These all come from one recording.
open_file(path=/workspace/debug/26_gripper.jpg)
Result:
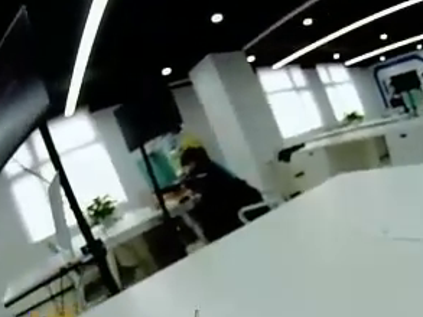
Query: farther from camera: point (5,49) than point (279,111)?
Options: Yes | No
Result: No
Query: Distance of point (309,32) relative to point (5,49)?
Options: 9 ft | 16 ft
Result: 16 ft
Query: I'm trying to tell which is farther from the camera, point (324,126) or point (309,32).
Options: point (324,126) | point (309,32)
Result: point (324,126)
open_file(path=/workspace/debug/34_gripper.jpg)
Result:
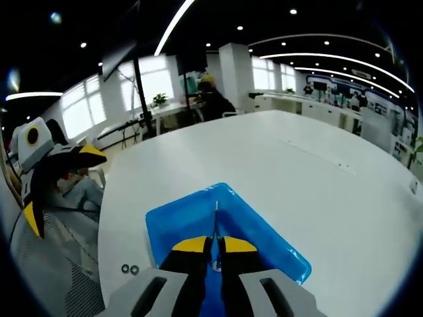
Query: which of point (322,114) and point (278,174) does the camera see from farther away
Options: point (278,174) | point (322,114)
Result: point (322,114)
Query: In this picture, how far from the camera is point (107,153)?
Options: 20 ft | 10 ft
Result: 10 ft
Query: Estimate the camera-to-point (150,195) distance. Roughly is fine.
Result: 1 ft.
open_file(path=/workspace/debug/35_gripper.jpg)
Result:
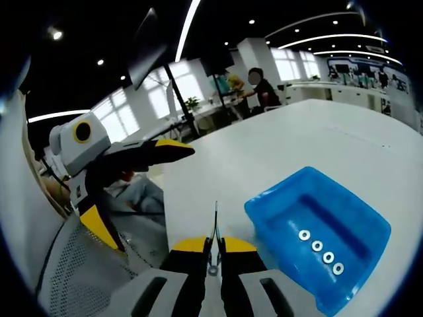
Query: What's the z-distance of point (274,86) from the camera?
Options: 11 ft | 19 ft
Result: 11 ft
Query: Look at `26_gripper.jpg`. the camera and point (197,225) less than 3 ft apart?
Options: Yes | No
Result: No
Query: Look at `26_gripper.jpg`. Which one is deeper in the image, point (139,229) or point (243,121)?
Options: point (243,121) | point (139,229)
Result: point (243,121)
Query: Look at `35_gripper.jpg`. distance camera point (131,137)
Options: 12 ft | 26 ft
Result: 12 ft
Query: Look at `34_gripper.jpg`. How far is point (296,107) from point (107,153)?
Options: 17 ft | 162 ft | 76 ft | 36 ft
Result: 17 ft
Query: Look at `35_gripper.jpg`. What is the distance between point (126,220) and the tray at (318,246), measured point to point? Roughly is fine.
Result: 1 ft.
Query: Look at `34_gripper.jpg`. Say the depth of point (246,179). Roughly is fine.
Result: 1 ft.
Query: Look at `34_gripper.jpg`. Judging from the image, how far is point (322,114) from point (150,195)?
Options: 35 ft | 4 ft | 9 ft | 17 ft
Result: 9 ft
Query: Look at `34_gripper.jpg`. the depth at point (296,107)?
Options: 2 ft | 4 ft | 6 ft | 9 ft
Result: 9 ft
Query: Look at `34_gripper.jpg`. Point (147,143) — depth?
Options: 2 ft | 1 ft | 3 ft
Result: 2 ft
